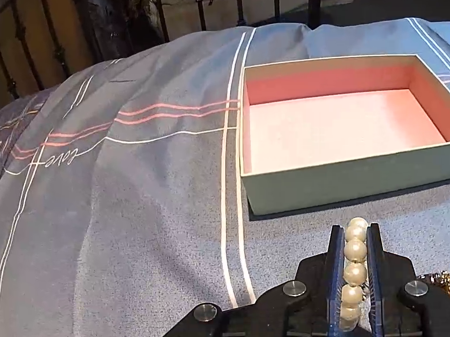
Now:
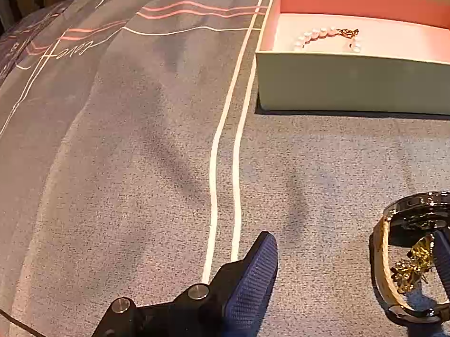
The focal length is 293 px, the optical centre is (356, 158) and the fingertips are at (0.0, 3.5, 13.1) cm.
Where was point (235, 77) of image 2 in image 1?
[223, 185]
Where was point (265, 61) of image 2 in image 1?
[250, 181]
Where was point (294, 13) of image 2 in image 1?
[263, 103]
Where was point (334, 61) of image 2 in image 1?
[312, 171]
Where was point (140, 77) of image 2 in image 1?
[136, 194]
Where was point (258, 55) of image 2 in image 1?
[242, 175]
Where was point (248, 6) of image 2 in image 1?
[219, 101]
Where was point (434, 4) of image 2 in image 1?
[391, 69]
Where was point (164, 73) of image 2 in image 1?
[157, 188]
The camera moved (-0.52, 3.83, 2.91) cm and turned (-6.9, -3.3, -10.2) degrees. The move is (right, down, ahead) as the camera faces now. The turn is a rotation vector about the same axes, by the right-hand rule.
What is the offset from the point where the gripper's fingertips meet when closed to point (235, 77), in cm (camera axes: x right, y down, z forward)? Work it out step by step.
Same point in image 1: (223, 185)
Lens distortion: too large to triangulate
Depth ≈ 20.3 cm
Right of the camera ≈ -9.3 cm
Down from the camera ≈ -6.2 cm
From the fingertips = (right, down, depth) - fingertips = (-9.3, -6.2, 20.3) - (0.0, 3.5, 13.1) = (-9.3, -9.7, 7.2) cm
Between the fingers? no
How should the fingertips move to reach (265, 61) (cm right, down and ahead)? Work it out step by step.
Same point in image 1: (250, 181)
Lens distortion: too large to triangulate
Depth ≈ 15.9 cm
Right of the camera ≈ -5.4 cm
Down from the camera ≈ -5.7 cm
From the fingertips = (right, down, depth) - fingertips = (-5.4, -5.7, 15.9) - (0.0, 3.5, 13.1) = (-5.4, -9.2, 2.8) cm
Between the fingers? no
